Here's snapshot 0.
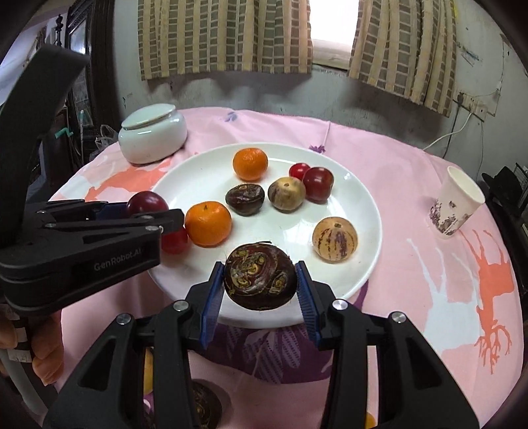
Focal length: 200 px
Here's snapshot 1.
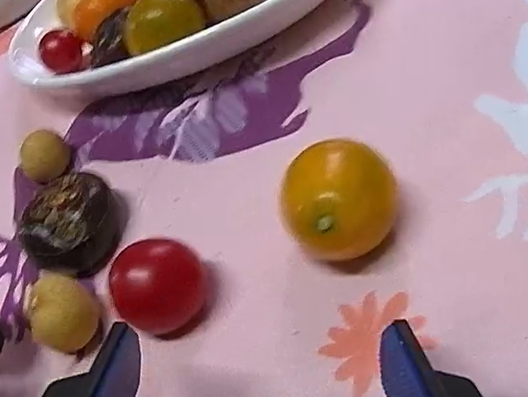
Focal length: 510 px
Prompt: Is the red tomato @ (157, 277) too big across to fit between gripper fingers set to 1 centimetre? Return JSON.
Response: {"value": true}

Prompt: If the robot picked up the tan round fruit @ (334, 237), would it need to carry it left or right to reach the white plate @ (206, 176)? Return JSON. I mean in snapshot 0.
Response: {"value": "left"}

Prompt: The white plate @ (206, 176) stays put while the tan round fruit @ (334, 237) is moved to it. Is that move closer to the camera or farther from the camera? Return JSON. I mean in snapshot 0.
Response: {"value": "farther"}

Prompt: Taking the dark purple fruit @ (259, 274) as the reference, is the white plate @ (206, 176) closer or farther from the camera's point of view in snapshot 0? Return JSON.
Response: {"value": "farther"}

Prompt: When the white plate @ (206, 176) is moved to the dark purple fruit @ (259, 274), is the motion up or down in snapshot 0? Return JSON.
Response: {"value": "down"}

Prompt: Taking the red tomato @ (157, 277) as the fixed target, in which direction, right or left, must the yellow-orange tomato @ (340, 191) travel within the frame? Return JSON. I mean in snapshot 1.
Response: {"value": "left"}

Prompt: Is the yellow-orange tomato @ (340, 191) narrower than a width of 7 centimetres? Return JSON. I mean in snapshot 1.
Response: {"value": true}

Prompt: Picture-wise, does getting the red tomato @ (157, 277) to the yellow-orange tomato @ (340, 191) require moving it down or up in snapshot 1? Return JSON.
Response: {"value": "up"}

